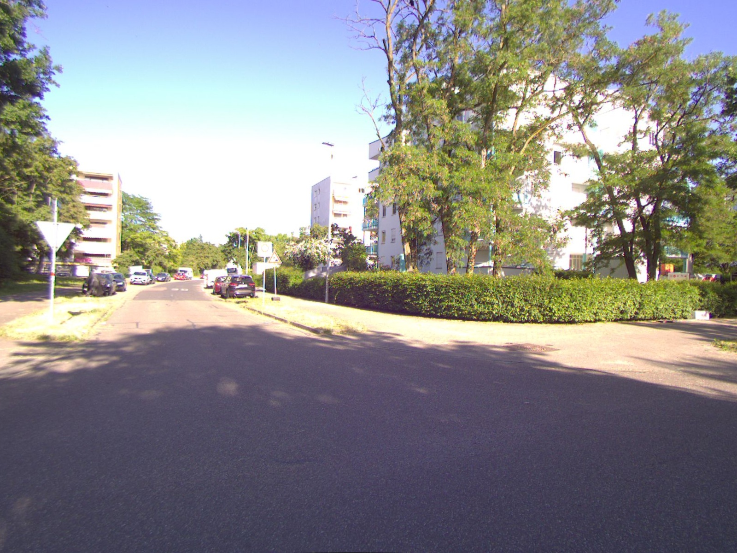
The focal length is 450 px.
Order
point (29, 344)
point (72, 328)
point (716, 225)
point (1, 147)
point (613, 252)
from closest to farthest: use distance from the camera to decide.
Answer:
point (29, 344)
point (72, 328)
point (1, 147)
point (613, 252)
point (716, 225)

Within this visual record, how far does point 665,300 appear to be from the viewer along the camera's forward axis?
18.3 m

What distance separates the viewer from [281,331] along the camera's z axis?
12696 millimetres

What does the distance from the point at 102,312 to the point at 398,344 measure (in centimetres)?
1174

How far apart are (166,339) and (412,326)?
6916 mm

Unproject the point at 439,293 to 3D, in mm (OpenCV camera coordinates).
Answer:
(2547, 593, 16541)

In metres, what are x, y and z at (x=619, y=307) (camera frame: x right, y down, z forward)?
(9.28, 1.11, 17.09)

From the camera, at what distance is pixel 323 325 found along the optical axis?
44.6 ft

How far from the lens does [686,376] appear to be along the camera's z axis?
815 cm

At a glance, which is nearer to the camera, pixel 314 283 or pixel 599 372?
pixel 599 372

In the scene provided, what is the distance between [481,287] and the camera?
1582cm

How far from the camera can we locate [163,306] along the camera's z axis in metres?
19.4

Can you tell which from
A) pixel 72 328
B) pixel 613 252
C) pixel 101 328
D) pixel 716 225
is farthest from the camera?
pixel 716 225

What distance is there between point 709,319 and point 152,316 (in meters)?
20.6

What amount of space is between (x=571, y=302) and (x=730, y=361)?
5920 millimetres

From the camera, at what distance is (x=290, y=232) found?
64322mm

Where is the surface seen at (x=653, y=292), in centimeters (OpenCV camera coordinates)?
(1096, 61, 1783)

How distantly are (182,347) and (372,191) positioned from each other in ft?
43.5

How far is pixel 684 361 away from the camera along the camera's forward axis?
377 inches

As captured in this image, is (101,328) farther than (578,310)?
No

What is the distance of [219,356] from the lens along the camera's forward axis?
836cm

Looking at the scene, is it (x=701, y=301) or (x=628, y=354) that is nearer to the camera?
(x=628, y=354)

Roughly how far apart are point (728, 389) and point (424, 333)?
683cm
